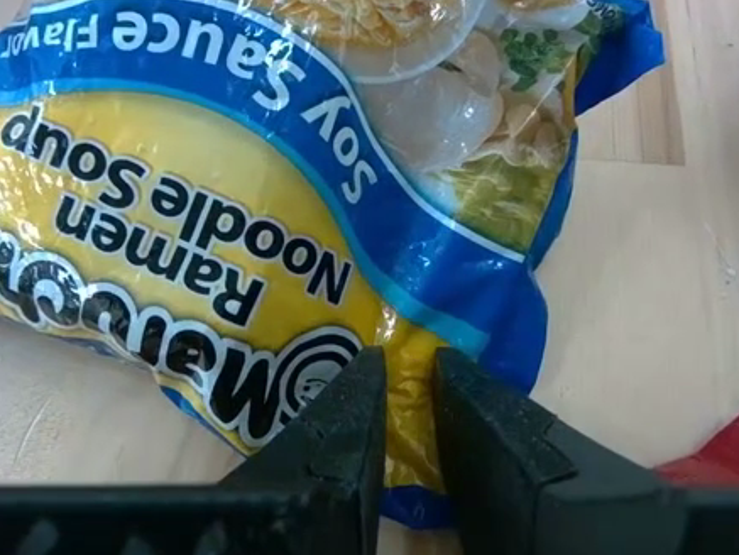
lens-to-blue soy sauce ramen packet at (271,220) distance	88 mm
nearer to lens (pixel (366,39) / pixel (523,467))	pixel (523,467)
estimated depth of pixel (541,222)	103 mm
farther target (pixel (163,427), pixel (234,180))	pixel (163,427)
